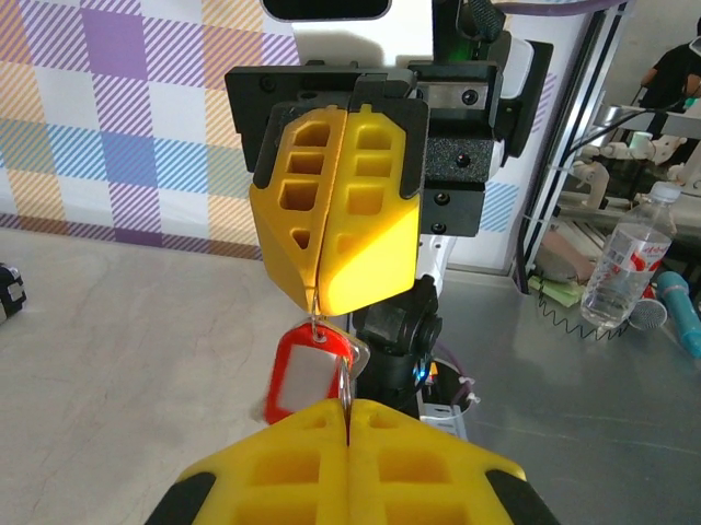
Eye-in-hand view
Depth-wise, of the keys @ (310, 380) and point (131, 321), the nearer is the keys @ (310, 380).
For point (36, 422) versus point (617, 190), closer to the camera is point (36, 422).
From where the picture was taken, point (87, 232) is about 0.800 m away.
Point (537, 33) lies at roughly 0.603 m from the camera.
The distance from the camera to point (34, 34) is 0.637 m.
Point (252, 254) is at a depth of 0.807 m.
